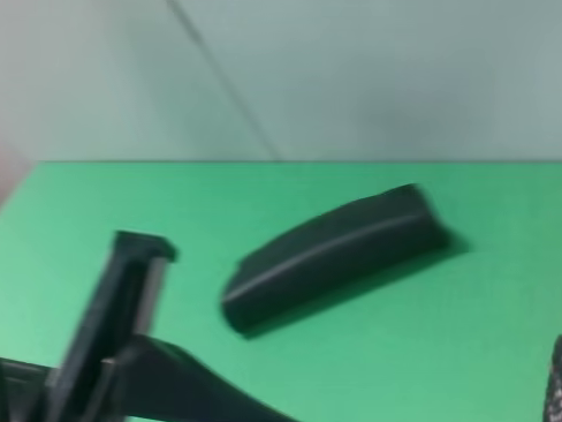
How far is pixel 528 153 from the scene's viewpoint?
53.8 centimetres

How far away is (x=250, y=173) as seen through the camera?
680 millimetres

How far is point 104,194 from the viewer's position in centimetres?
76.6

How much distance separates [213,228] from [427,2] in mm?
294

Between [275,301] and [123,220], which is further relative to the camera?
[123,220]

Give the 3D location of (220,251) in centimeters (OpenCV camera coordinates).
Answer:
(-5.4, 3.7, 62.6)

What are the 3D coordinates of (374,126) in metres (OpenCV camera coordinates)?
(0.076, -0.069, 0.573)

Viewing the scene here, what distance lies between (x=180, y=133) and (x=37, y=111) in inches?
7.21

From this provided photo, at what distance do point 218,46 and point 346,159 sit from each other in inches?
6.07

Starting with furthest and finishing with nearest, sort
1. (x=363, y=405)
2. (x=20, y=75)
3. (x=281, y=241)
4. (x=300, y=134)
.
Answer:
(x=20, y=75) → (x=300, y=134) → (x=281, y=241) → (x=363, y=405)

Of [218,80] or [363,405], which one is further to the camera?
[218,80]

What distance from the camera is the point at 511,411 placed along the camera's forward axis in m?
0.427

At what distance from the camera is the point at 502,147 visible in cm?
54.2

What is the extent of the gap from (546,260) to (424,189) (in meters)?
0.118

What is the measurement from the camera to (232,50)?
554 millimetres

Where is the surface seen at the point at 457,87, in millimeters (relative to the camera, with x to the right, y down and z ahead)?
(125, -88, 504)

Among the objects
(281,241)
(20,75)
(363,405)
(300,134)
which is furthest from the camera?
(20,75)

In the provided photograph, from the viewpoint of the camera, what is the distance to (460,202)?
1.784 ft

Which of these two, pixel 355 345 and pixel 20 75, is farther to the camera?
pixel 20 75

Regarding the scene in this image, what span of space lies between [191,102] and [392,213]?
23.4 cm

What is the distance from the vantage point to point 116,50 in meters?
0.612

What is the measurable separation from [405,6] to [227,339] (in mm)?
282

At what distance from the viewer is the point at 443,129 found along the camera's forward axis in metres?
0.548
